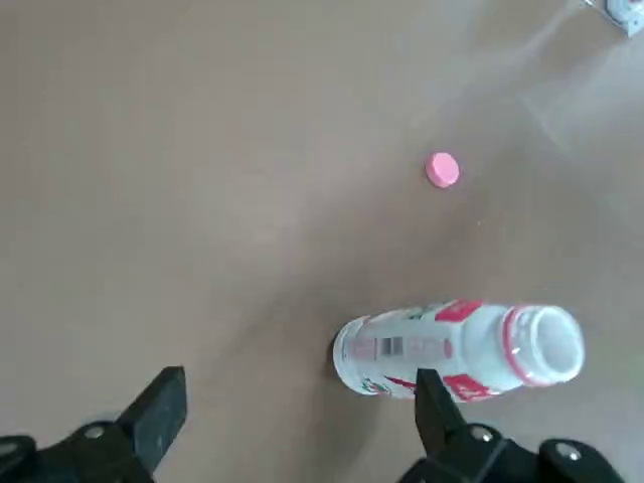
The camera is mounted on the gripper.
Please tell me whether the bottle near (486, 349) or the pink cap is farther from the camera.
The pink cap
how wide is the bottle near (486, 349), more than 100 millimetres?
No
